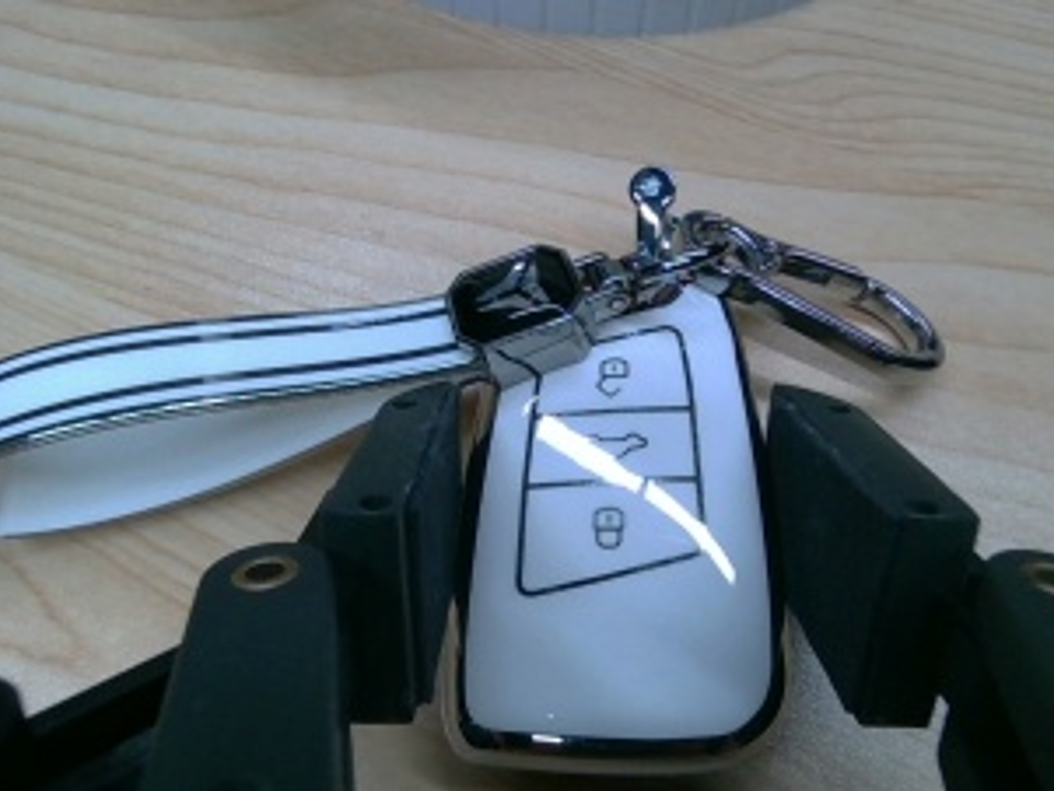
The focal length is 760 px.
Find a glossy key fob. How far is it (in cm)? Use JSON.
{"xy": [618, 652], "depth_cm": 8.1}
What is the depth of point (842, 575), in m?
0.078
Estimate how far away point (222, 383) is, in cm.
10.4
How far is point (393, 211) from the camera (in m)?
0.137
